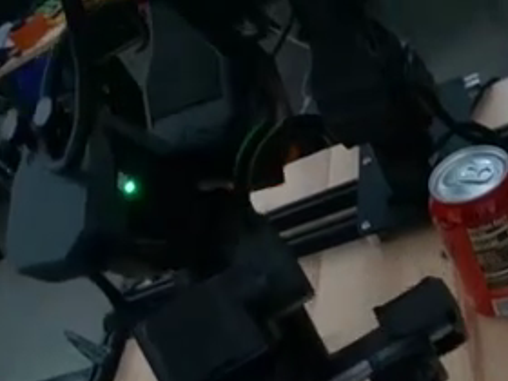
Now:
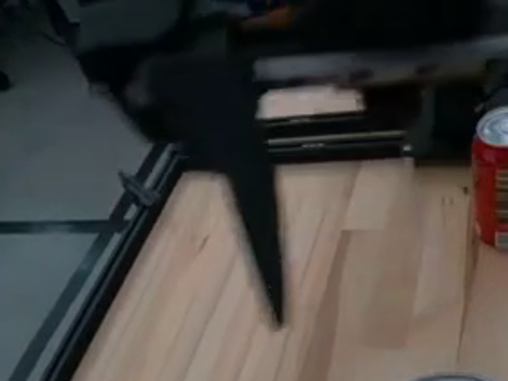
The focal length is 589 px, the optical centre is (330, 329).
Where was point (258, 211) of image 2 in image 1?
moved
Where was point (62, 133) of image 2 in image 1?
[57, 287]
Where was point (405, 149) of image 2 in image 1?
[364, 227]
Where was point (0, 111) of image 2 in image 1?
out of view
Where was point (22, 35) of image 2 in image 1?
[8, 206]
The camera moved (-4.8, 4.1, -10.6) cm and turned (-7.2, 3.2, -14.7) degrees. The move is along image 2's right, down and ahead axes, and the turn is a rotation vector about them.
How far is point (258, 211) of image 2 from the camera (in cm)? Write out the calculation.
In image 1: it moved, so can't triangulate
Estimated depth ≈ 17.3 cm
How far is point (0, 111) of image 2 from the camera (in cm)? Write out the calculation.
In image 1: out of view, so can't triangulate
Estimated depth ≈ 307.1 cm
